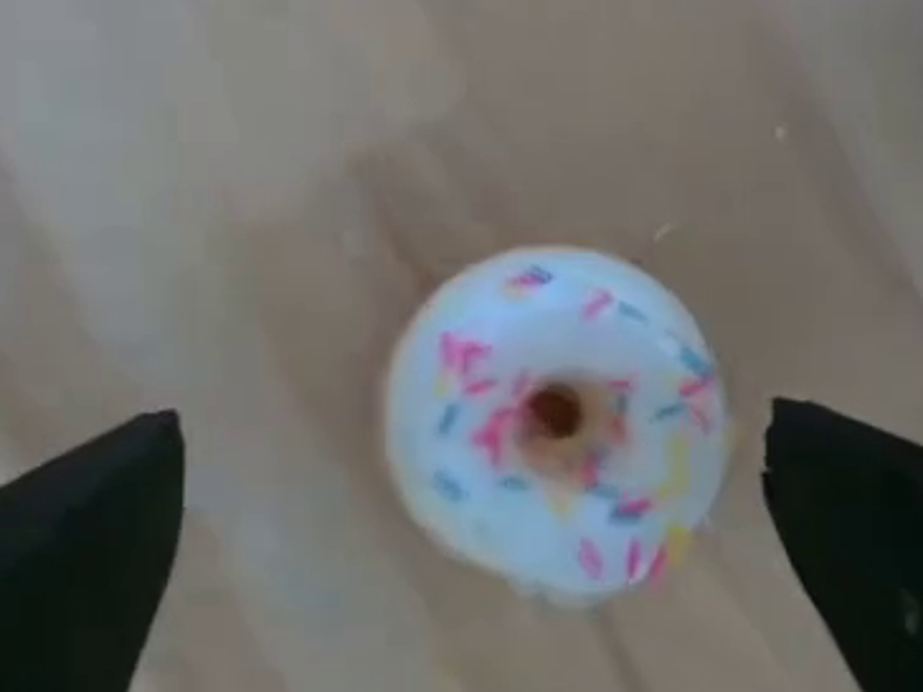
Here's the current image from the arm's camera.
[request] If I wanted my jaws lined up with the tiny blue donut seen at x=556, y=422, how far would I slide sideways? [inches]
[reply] right 0.5 in
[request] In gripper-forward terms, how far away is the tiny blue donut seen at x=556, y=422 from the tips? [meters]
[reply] 0.009 m
